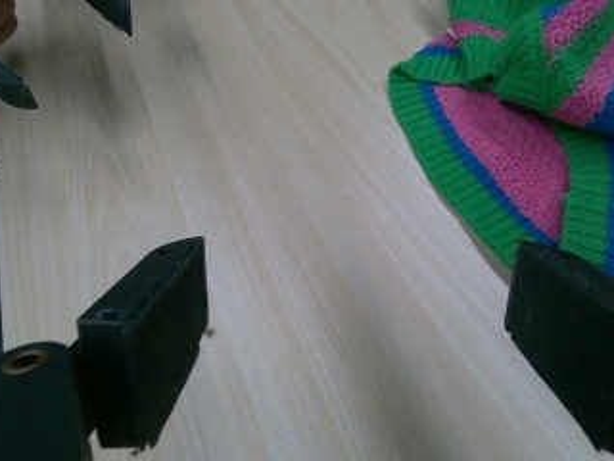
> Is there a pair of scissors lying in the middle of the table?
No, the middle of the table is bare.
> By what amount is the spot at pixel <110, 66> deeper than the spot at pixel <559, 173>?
11.1 cm
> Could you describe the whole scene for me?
A light wood-grain surface fills most of the view, with a green, pink and blue knitted item bunched up at the upper right. Black gripper jaws stick in from the lower left and lower right. At the upper left edge, dark pointed pieces and a bit of what looks like a hand are just visible.
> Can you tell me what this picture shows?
It shows a striped knitted item on a pale wood-grain surface, seen from between the dark jaws of a gripper.
